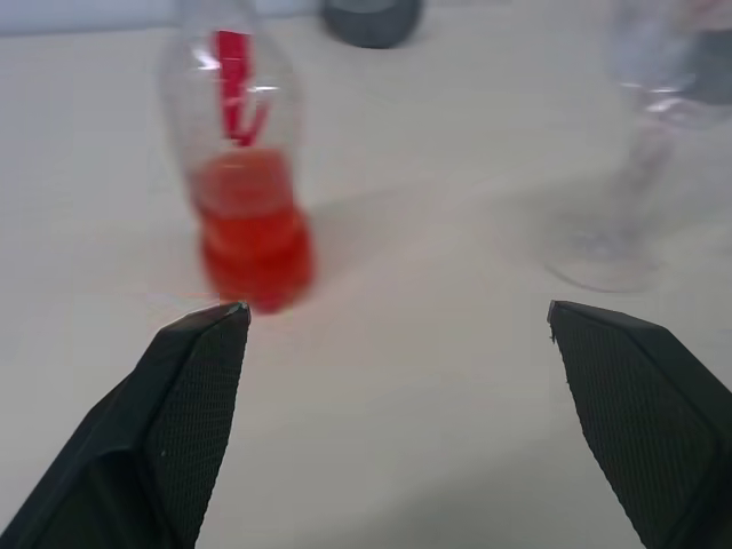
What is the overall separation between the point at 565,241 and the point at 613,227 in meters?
0.038

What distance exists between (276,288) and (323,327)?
1.24 inches

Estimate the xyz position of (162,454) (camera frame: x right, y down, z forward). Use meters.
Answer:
(-0.028, 0.025, 0.061)

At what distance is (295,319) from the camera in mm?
234

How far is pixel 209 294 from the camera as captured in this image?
24.5 cm

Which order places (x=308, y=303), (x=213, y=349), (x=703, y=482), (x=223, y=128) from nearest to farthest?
(x=703, y=482)
(x=213, y=349)
(x=223, y=128)
(x=308, y=303)

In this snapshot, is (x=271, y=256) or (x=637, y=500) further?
(x=271, y=256)

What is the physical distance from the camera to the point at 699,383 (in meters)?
0.065

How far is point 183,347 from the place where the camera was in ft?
0.238

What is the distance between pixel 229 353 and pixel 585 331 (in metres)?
0.071

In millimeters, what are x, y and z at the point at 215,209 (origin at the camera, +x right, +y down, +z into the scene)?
(-67, -30, 199)

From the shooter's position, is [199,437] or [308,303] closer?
[199,437]

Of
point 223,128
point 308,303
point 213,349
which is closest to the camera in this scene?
point 213,349

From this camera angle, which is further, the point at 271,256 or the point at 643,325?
the point at 271,256

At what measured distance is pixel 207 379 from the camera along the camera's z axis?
0.077 meters

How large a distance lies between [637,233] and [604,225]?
2.0cm

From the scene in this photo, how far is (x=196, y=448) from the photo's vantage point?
0.231ft

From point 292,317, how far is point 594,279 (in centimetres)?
17.1

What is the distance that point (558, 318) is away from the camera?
9.9cm

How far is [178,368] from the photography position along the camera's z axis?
0.068 meters

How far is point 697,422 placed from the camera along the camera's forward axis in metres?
0.060

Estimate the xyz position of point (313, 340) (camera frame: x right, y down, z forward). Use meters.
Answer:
(-0.026, 0.032, 0.224)

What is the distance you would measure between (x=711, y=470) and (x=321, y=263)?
0.712ft
